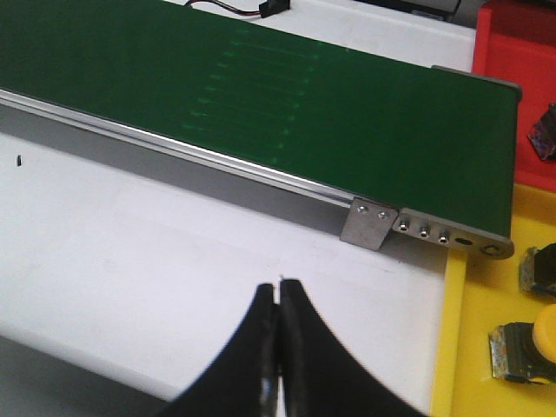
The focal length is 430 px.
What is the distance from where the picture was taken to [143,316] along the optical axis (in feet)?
1.079

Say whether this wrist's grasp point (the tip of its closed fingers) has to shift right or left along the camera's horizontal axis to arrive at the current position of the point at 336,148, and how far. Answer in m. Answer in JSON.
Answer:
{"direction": "right", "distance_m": 0.044}

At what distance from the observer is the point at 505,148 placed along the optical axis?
33.5 cm

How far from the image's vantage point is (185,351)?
0.317 m

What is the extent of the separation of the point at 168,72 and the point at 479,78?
0.267 meters

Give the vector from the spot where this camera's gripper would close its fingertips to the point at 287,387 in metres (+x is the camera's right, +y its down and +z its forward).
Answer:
(0.000, 0.008, -0.025)

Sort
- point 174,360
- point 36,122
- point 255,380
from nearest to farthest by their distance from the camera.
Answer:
point 255,380 → point 174,360 → point 36,122

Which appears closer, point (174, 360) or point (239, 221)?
point (174, 360)

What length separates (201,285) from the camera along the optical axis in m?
0.343

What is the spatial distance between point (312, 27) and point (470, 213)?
12.12 inches

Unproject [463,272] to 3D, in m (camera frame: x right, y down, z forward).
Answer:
(0.142, 0.055, 0.324)

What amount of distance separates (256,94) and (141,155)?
13.1 cm

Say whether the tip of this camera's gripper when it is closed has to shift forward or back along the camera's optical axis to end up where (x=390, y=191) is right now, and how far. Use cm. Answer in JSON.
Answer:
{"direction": "forward", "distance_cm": 19.6}

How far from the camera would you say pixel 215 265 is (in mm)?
352

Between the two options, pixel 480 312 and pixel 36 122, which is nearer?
pixel 480 312

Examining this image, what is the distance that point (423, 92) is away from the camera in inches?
14.31

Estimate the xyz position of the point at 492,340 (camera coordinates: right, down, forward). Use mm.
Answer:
(161, 105, 321)

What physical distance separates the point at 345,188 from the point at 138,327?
0.187 metres

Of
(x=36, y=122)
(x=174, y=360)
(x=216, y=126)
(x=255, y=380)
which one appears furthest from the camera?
(x=36, y=122)

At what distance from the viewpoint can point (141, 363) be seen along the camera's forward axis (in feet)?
1.023

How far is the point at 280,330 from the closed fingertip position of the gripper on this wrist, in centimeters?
2.8

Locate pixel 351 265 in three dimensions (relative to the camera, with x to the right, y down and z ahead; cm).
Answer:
(6.3, 5.6, 35.6)

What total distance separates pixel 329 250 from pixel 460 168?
121mm

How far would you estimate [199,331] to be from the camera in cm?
32.4

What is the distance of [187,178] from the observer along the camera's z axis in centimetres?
39.6

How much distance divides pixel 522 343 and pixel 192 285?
238mm

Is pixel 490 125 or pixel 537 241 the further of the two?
pixel 537 241
